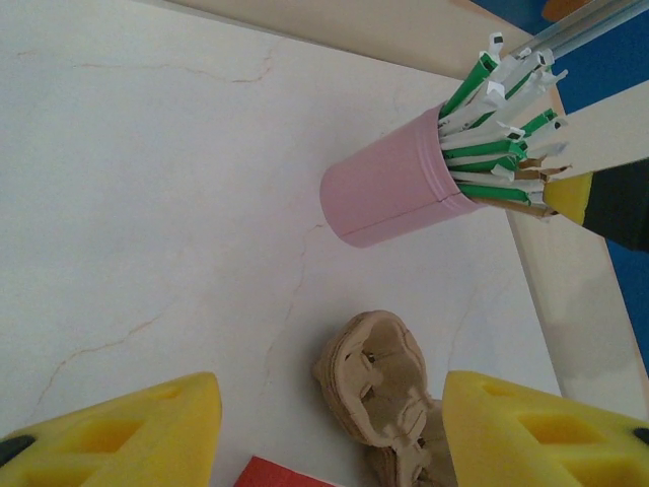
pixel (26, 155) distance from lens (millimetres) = 276
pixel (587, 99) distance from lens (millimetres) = 652
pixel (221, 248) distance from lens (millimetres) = 354
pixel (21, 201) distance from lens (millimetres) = 268
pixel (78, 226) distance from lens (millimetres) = 286
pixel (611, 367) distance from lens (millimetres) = 669
